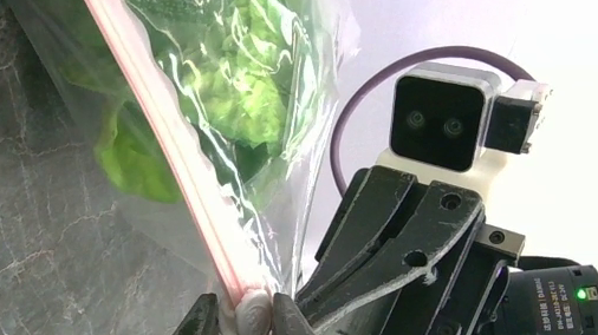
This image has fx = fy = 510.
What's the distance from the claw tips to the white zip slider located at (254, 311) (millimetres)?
12
